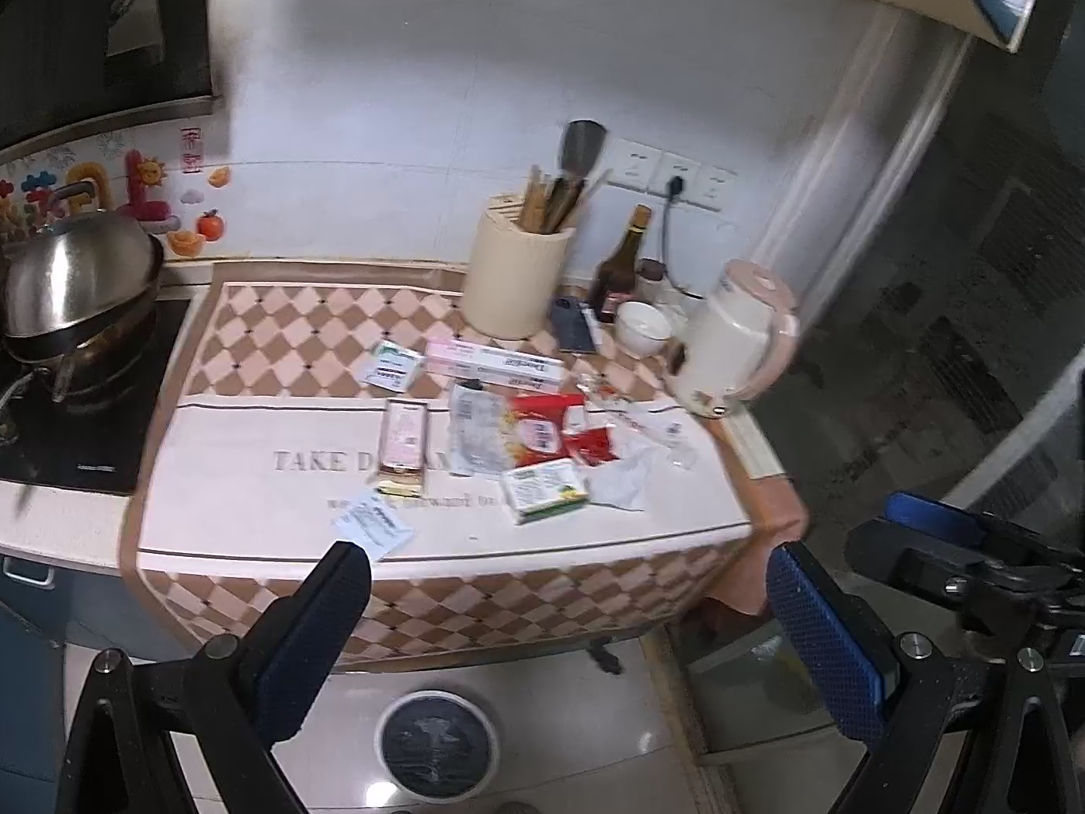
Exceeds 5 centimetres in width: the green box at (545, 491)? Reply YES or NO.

YES

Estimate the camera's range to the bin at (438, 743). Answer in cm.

about 87.4 centimetres

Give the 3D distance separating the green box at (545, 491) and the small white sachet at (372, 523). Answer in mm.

about 216 millimetres

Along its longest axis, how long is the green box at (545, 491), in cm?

about 10.0 centimetres

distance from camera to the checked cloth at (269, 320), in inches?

about 26.0 inches

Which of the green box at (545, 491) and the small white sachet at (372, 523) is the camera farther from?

the green box

